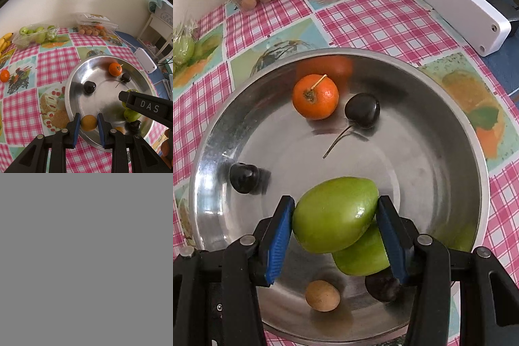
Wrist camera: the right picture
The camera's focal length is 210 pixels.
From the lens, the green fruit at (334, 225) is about 9.7 centimetres away.
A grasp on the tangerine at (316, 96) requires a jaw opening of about 3.7 centimetres.
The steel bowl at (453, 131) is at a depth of 13.0 centimetres.
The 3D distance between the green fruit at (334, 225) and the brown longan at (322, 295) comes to 7.1 centimetres.
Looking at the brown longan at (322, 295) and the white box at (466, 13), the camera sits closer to the brown longan.
